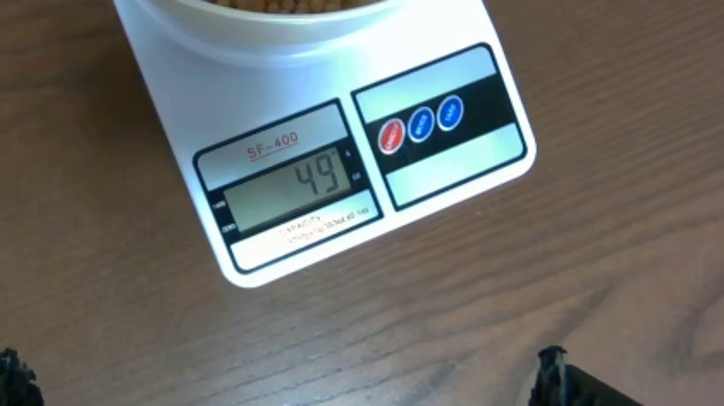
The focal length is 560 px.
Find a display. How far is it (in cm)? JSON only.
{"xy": [305, 181], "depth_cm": 24.3}
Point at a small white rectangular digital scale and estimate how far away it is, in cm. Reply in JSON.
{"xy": [339, 136], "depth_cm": 24.5}
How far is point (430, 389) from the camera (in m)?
0.259
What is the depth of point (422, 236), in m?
0.265
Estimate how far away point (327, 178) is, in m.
0.245
